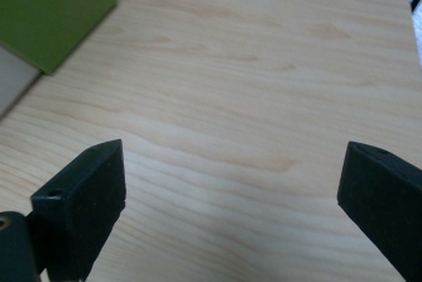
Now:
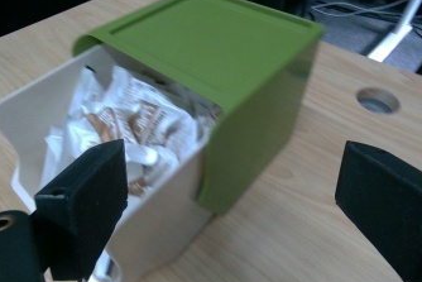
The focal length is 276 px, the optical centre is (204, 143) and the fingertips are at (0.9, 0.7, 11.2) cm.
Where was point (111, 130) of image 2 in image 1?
out of view
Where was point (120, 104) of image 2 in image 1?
out of view
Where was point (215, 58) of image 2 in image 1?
out of view
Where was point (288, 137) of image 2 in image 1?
[115, 4]
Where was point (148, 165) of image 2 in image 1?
out of view
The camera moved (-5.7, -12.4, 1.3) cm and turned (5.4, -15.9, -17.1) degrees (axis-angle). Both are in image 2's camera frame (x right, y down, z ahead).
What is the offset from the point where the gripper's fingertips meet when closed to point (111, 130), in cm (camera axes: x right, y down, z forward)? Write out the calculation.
In image 1: out of view, so can't triangulate
Estimated depth ≈ 19.1 cm
Right of the camera = (x - centre x) * depth / focal length = (111 - 204) * 19.1 / 276 = -6.4 cm
Down from the camera = (y - centre y) * depth / focal length = (130 - 143) * 19.1 / 276 = -0.9 cm
From the fingertips = (right, down, depth) - fingertips = (-6.4, -0.9, 19.1) - (0.9, 0.7, 11.2) = (-7.3, -1.6, 7.9) cm
Between the fingers? no
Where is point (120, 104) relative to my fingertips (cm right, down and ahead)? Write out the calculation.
In image 1: out of view, so can't triangulate
Estimated depth ≈ 21.6 cm
Right of the camera = (x - centre x) * depth / focal length = (120 - 204) * 21.6 / 276 = -6.6 cm
Down from the camera = (y - centre y) * depth / focal length = (104 - 143) * 21.6 / 276 = -3.1 cm
From the fingertips = (right, down, depth) - fingertips = (-6.6, -3.1, 21.6) - (0.9, 0.7, 11.2) = (-7.5, -3.8, 10.4) cm
Between the fingers? no
